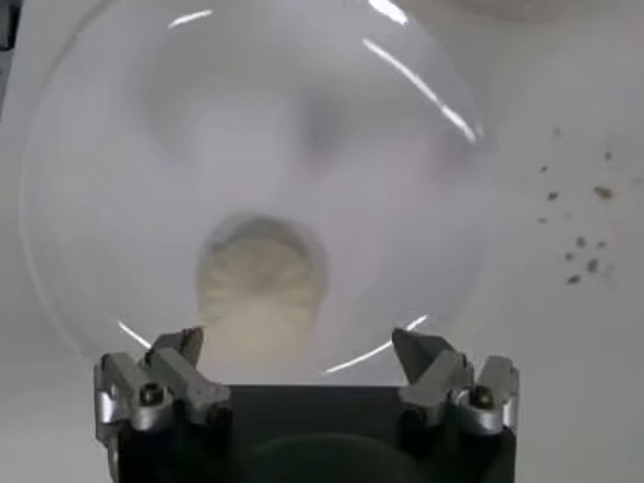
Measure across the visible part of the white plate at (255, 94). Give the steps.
Real size ~ 30.8 cm
Edge pixels: (23, 169), (479, 169)
Size in the image = 479 - 23 = 456 px
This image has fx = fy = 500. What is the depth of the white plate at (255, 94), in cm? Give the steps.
Distance = focal length * real size / size in the image = 500 * 30.8 / 456 = 33.8 cm
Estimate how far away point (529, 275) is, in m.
0.37
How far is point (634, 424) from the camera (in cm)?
37.7
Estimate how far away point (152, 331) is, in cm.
33.5
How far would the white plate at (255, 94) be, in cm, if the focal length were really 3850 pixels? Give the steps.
Distance = focal length * real size / size in the image = 3850 * 30.8 / 456 = 260.0 cm
